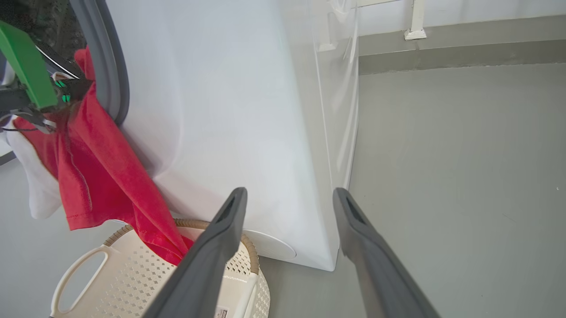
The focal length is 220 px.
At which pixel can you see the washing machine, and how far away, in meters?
(229, 110), 0.163 meters

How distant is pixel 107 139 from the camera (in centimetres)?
23.8

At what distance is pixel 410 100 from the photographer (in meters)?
0.692

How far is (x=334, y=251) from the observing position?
337 millimetres

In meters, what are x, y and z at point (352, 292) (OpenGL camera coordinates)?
(0.119, -0.197, -0.367)

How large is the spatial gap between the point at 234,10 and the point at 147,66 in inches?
4.23

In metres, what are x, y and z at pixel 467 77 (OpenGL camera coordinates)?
(0.637, 0.347, -0.714)

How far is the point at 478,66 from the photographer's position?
0.735 m

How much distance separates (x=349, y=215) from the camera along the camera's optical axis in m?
0.089

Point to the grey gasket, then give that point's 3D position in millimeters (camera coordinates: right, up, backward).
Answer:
[116, 66], at (-149, 99, -186)

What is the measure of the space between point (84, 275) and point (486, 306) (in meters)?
0.633

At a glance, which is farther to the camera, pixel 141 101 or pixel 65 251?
pixel 65 251

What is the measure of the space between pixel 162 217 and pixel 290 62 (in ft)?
0.914

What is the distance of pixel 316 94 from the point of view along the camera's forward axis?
0.171 metres

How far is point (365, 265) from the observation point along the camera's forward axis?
7.1 centimetres

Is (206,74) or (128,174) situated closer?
(206,74)

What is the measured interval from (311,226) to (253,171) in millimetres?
106

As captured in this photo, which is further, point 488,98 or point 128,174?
point 488,98

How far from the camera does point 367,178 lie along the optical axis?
0.521 m
